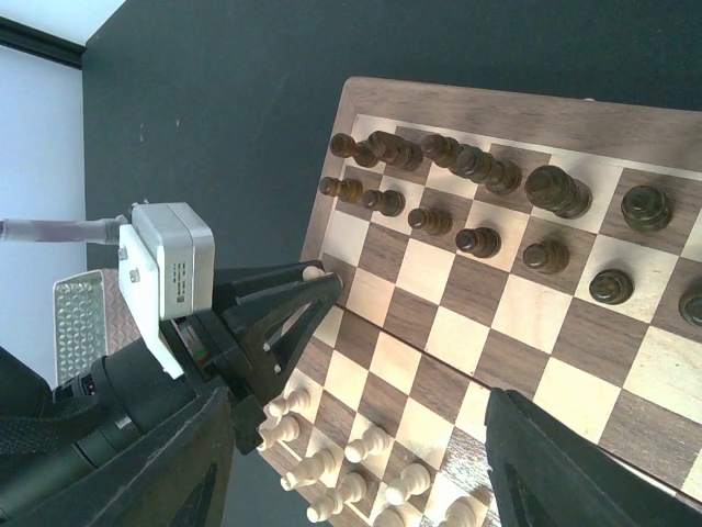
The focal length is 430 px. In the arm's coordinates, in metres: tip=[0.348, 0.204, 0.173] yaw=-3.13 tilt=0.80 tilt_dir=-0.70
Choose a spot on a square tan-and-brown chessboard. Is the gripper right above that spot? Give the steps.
Square tan-and-brown chessboard: pixel (432, 326)
Spot straight below the gripper: (537, 341)
Gap right in the picture ≈ -0.056 m
Gap up in the picture ≈ 0.004 m
Picture right, in the arm's axes = (cos(yaw), sin(yaw)) = (cos(-3.13), sin(-3.13)) = (-1.000, -0.012)
Picture up, in the arm's axes = (-sin(yaw), cos(yaw)) = (0.012, -1.000)
Move = gap right × picture right + gap up × picture up = -0.056 × (-1.000, -0.012) + 0.004 × (0.012, -1.000) = (0.056, -0.003) m
Goal = tip + move = (0.348, 0.204) + (0.056, -0.003) = (0.404, 0.201) m
Distance to move = √(0.056² + (-0.003)²) = 0.056 m
Lined up (within 0.02 m)? 0.056 ≥ 0.02, so no
